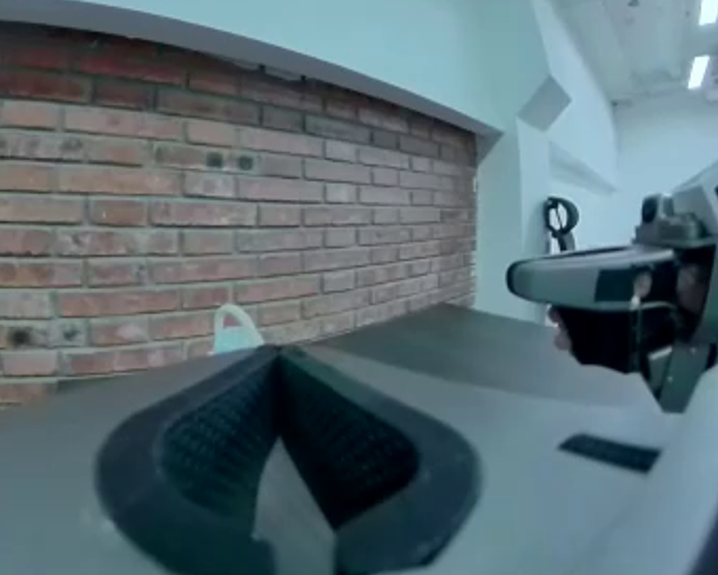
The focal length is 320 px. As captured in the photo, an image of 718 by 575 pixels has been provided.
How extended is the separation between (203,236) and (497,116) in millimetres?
1191

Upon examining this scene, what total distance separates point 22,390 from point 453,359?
0.898 metres

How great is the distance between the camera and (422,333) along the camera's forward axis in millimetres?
927

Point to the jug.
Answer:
[234,329]

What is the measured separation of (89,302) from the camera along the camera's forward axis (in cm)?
46.6

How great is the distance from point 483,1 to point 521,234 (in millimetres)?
1025

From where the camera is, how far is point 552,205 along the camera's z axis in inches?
52.73

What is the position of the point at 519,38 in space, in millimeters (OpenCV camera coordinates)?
(712, -927, 1006)

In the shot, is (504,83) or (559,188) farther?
(559,188)

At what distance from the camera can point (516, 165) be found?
1.188 metres

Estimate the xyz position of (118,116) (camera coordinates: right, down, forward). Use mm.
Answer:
(-439, -296, 415)

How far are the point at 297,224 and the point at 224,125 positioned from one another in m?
0.293

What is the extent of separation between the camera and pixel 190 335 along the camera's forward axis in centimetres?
61.8

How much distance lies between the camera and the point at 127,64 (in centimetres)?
39.2

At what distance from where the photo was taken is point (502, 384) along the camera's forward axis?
26.07 inches

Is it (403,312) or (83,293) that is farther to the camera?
(403,312)

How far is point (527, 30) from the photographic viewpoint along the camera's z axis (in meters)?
0.973

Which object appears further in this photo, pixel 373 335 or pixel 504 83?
pixel 504 83
